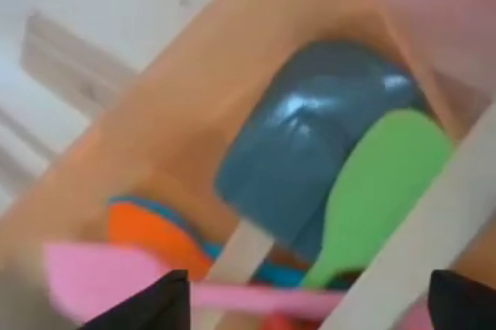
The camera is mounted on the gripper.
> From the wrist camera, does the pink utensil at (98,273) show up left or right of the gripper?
left
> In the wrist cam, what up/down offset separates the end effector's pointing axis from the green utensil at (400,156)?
1.7 centimeters up
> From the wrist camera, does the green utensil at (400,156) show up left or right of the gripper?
right
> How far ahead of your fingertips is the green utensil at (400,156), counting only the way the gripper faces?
about 5.8 centimeters
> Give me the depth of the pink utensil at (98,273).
about 22.8 centimeters
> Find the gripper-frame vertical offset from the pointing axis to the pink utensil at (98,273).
5.4 centimeters down
